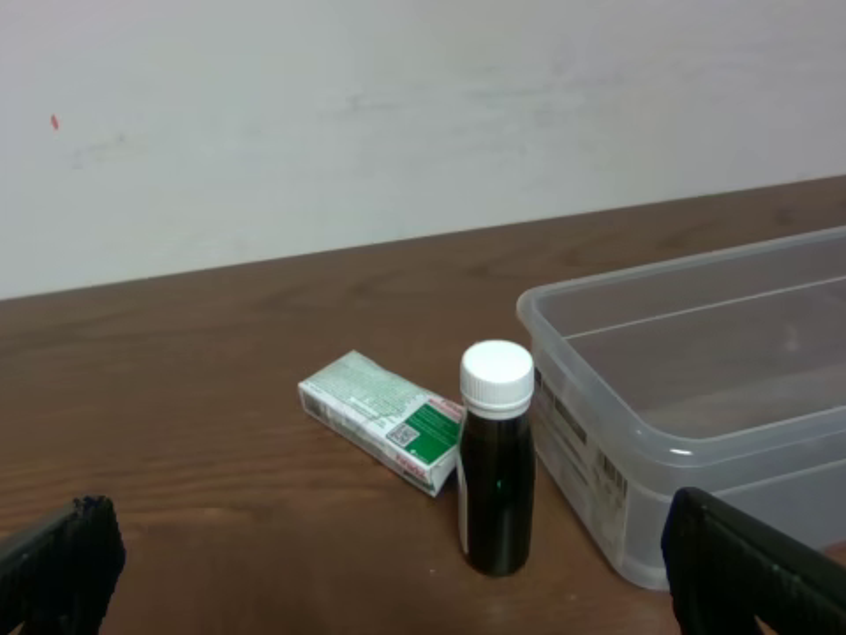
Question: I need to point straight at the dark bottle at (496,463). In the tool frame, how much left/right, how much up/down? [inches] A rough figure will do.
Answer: 2 right, 3 down

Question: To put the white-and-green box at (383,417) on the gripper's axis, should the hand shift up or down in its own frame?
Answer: down

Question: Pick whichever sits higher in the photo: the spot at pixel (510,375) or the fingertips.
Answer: the spot at pixel (510,375)

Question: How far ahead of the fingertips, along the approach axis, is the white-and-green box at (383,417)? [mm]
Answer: 204

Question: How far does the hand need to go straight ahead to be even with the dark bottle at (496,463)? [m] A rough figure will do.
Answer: 0.12

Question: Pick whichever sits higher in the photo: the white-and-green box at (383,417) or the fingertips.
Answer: the white-and-green box at (383,417)

